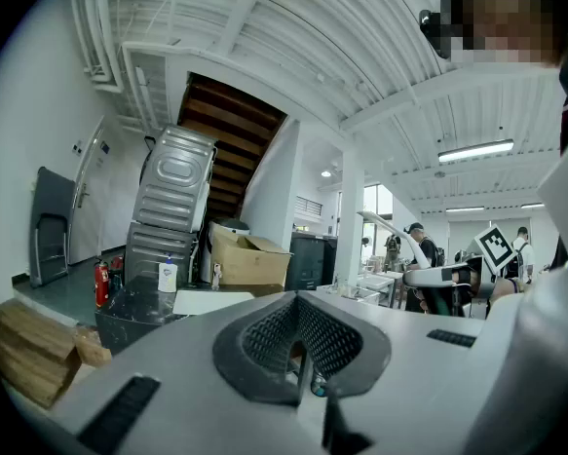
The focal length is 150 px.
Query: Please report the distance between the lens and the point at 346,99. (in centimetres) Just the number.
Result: 131.8
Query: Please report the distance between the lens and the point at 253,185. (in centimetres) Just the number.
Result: 258.4
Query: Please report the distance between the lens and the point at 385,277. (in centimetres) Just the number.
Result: 211.6
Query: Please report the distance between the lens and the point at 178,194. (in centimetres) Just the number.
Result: 99.6
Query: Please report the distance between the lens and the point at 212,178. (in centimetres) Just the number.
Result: 224.4
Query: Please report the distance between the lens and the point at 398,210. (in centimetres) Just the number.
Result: 530.6
